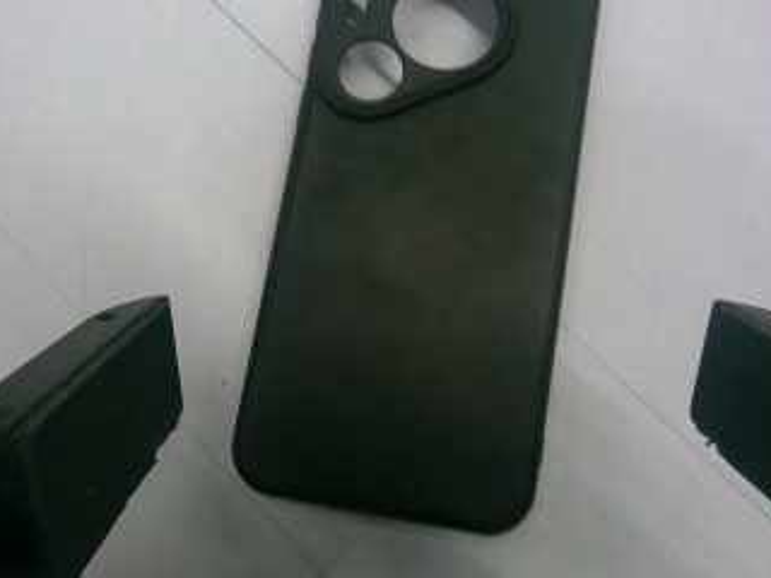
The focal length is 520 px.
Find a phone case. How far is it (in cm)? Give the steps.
Position in the image: (391, 425)
Edges: (376, 511), (453, 72)
Size in pixels = √((453 − 376)² + (511 − 72)²) = 446 px
Physical size ≈ 11.5 cm
Depth = focal length × physical size ÷ size in pixels = 520 × 11.5 ÷ 446 = 13.4 cm
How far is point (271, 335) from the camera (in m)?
0.134
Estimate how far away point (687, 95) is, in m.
0.149
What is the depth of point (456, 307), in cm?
13.4
